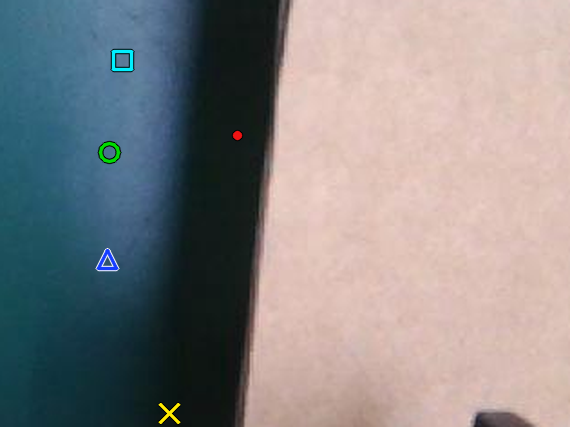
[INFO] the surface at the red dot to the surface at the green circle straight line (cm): 2
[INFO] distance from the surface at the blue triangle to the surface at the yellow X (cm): 3
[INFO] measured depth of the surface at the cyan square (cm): 15
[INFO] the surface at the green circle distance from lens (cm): 15
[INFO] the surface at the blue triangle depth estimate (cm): 15
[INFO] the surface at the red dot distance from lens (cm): 16
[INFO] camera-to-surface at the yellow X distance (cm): 16
